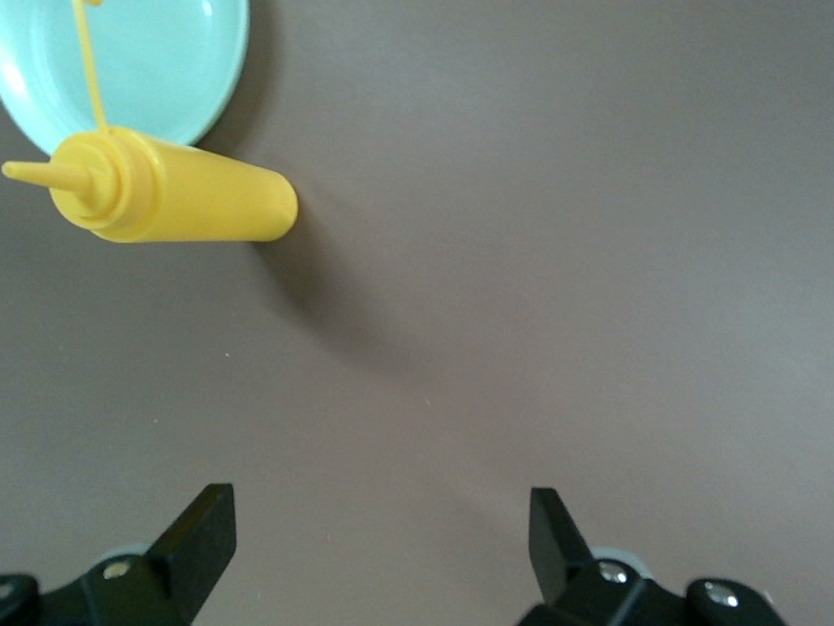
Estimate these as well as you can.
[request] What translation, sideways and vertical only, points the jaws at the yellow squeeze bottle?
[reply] 10.2 cm to the left, 10.6 cm up
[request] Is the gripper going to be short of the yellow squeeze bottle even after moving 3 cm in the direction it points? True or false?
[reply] true
